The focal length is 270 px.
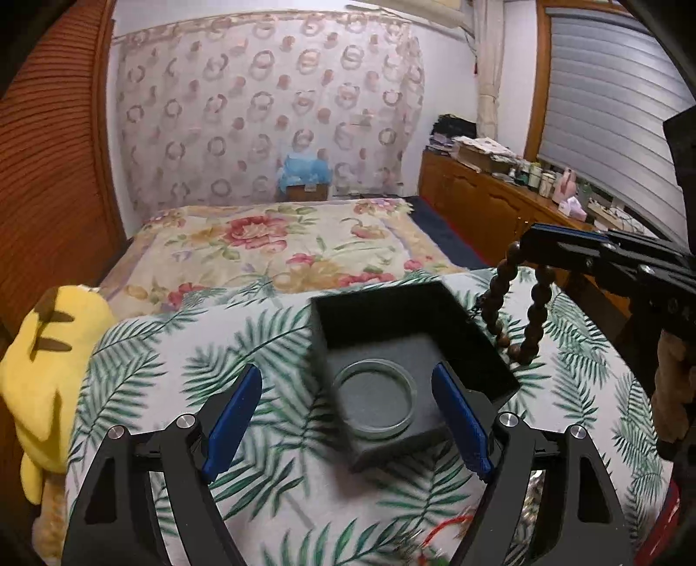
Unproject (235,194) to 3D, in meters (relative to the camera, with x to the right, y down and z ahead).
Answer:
(-0.837, -0.756, 1.768)

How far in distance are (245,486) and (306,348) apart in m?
0.135

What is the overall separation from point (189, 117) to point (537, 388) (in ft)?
6.984

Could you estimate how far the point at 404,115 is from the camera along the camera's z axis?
1692 millimetres

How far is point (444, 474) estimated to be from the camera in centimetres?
15.6

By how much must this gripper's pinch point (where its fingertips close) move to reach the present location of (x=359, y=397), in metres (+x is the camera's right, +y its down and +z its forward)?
(0.009, 0.046, 0.073)

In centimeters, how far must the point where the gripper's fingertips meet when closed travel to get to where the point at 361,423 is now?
8.2

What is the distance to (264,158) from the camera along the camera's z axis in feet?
5.533

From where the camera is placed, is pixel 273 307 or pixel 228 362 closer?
pixel 228 362

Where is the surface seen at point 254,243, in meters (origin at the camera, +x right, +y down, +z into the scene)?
(-0.348, -0.200, 0.950)

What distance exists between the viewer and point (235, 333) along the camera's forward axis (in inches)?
9.73

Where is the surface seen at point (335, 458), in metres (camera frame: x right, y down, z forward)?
(-0.009, 0.115, 0.166)

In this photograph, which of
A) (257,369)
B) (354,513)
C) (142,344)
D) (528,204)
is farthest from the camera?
(528,204)

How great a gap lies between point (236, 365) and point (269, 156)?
6.171ft

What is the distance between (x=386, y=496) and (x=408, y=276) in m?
0.734

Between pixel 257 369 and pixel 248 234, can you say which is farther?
pixel 248 234

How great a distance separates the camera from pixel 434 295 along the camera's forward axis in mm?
244

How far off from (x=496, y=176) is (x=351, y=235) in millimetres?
1093

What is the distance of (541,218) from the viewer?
109.1cm

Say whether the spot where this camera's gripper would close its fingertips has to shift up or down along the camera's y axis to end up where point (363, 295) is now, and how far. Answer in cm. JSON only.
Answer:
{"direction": "up", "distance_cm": 3.5}

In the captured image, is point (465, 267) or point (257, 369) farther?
point (465, 267)

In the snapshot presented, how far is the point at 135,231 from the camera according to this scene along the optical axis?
160.9 cm

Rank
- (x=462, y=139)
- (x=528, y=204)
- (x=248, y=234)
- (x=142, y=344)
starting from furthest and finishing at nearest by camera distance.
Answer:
(x=462, y=139) > (x=528, y=204) > (x=248, y=234) > (x=142, y=344)

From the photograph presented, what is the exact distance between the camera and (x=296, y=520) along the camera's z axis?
0.415ft

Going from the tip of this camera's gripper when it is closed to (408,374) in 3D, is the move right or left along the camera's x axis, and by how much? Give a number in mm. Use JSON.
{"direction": "right", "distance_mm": 52}

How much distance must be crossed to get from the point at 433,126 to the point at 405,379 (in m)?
2.283

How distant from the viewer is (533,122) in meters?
1.234
